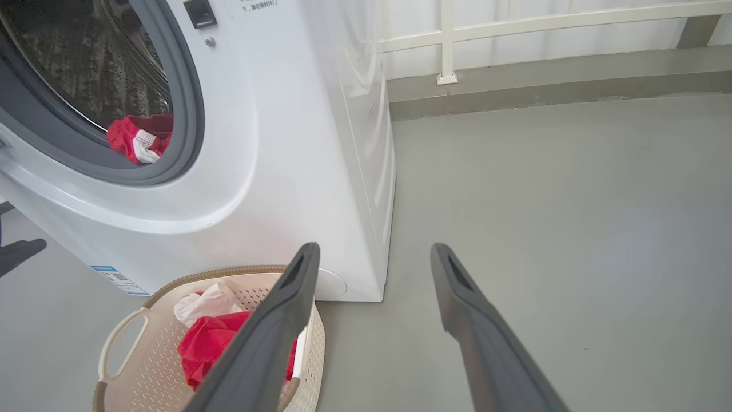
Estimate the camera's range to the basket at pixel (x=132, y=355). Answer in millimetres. 394
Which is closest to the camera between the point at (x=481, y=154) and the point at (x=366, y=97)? point at (x=366, y=97)
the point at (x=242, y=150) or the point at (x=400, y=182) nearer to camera point at (x=242, y=150)
